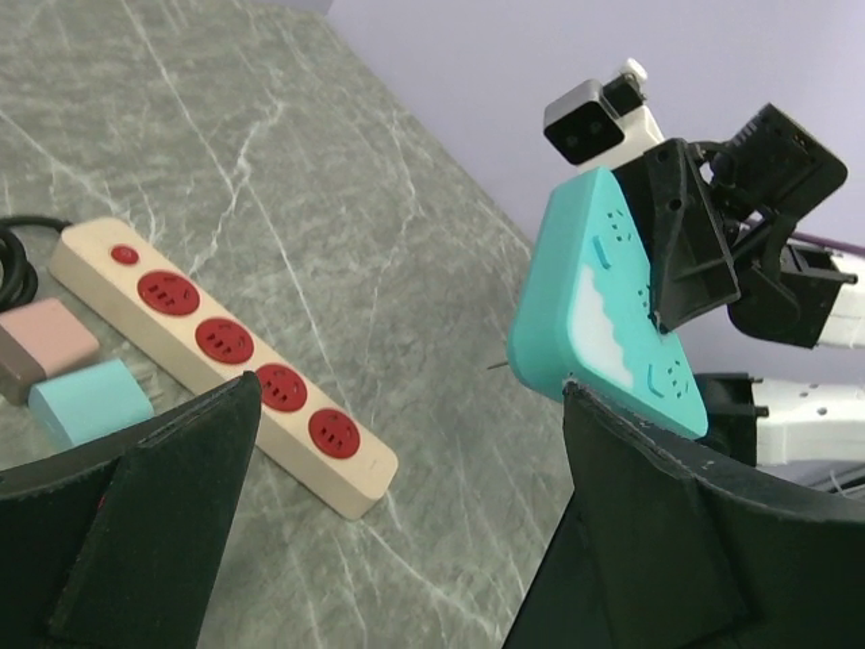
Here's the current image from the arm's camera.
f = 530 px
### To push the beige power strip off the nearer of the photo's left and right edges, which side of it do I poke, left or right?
right

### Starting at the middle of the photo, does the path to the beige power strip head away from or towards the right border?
away from

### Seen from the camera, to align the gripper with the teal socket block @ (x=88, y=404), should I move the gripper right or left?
left

